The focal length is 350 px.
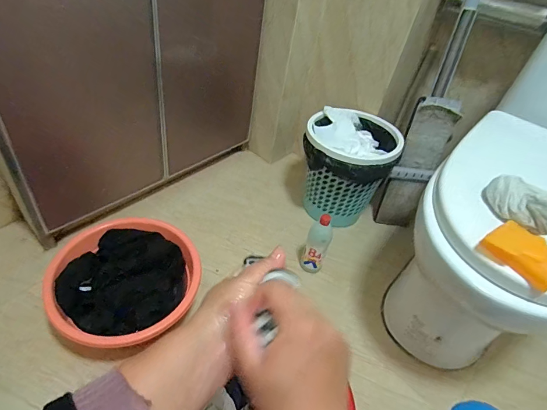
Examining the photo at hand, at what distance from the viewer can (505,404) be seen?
32.07 inches

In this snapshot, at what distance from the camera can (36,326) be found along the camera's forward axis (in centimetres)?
79.1

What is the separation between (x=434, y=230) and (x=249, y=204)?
2.162 ft

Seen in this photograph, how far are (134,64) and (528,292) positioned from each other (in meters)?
0.95

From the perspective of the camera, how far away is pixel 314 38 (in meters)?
1.07

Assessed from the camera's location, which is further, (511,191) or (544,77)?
(544,77)

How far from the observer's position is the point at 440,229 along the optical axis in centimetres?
62.9

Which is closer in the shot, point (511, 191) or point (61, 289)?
point (511, 191)

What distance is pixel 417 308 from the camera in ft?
2.72

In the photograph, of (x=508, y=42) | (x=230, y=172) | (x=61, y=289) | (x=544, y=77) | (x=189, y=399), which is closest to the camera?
(x=189, y=399)

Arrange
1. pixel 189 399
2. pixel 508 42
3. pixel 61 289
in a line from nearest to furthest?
1. pixel 189 399
2. pixel 61 289
3. pixel 508 42

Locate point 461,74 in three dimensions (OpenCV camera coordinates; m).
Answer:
(0.550, -0.386, 1.095)

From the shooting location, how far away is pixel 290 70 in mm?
1086

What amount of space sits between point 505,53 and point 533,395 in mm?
839

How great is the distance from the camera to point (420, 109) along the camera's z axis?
0.97 metres

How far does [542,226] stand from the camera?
564 mm

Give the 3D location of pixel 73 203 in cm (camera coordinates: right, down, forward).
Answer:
(-56.5, -0.5, 94.6)

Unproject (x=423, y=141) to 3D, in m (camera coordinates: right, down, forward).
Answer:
(0.407, -0.176, 1.011)

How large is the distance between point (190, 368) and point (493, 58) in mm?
1131

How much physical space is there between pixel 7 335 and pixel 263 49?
1.03 metres

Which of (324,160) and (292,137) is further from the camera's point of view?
(292,137)

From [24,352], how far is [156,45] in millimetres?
780

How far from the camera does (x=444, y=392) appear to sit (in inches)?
32.79
